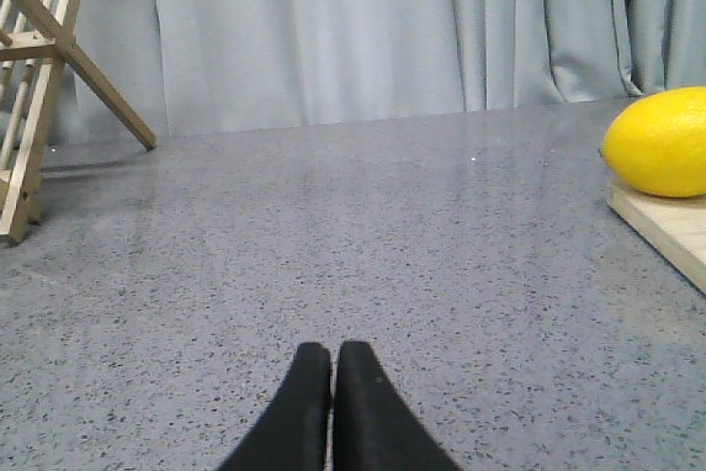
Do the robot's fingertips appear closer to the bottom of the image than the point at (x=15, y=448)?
No.
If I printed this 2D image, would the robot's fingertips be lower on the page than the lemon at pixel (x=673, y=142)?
Yes.
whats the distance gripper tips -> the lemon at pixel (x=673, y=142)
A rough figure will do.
31 cm.
